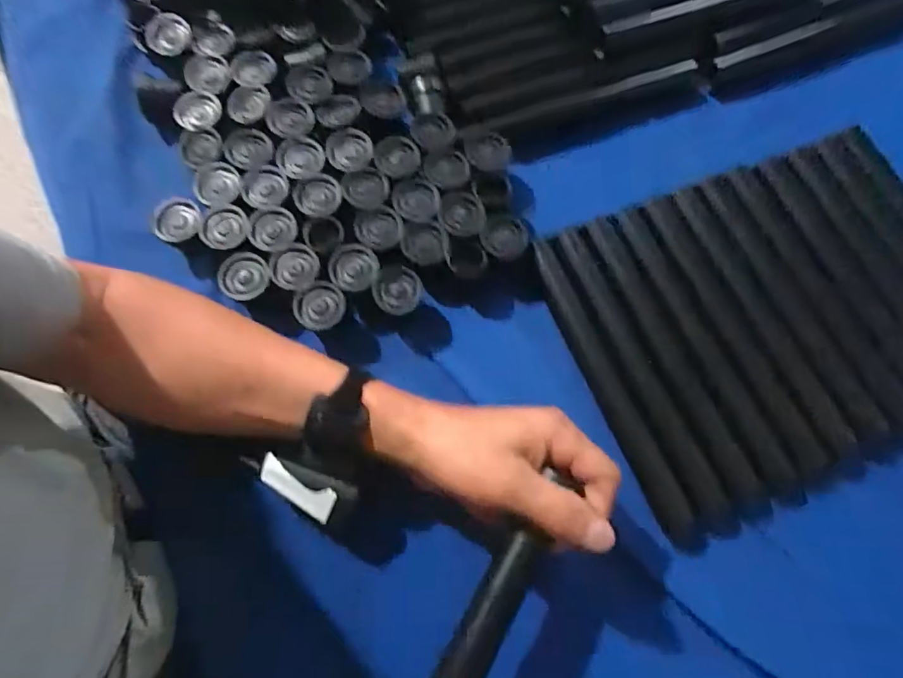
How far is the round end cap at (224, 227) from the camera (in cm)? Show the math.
Opposite edges: (201, 227), (250, 227)
True span ≈ 3.6 cm
Span in pixels = 250 - 201 = 49 px
Focal length ≈ 510 px
Distance = focal length × true span / span in pixels = 510 × 3.6 / 49 = 37.5 cm
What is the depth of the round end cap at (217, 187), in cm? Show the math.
Opposite edges: (193, 184), (242, 184)
True span ≈ 3.7 cm
Span in pixels = 242 - 193 = 49 px
Distance = focal length × true span / span in pixels = 510 × 3.7 / 49 = 38.5 cm
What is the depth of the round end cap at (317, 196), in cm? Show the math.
Opposite edges: (292, 196), (342, 196)
True span ≈ 3.9 cm
Span in pixels = 342 - 292 = 50 px
Distance = focal length × true span / span in pixels = 510 × 3.9 / 50 = 39.8 cm
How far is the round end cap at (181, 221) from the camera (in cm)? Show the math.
Opposite edges: (152, 220), (203, 220)
True span ≈ 3.8 cm
Span in pixels = 203 - 152 = 51 px
Distance = focal length × true span / span in pixels = 510 × 3.8 / 51 = 38.0 cm
